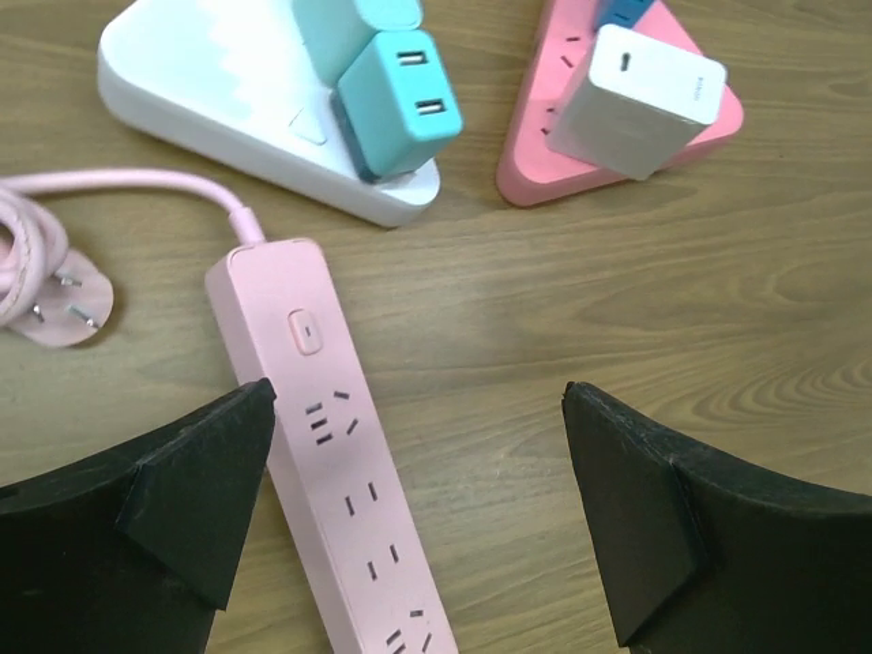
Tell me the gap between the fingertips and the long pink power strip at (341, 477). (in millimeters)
About 81 millimetres
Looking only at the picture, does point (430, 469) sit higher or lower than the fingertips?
Lower
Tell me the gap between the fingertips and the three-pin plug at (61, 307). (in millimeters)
About 148 millimetres
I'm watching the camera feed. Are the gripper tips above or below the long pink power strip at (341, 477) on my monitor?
Above
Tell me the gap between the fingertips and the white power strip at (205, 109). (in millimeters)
About 133 millimetres
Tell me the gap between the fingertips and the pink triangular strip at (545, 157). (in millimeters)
About 159 millimetres
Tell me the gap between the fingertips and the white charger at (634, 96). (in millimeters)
About 147 millimetres
